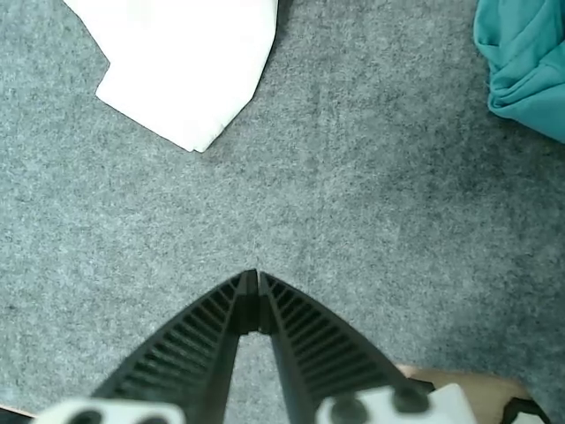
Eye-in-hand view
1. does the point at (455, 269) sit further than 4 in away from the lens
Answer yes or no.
Yes.
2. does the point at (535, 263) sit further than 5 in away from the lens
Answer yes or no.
Yes.
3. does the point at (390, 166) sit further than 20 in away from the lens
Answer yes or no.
No.
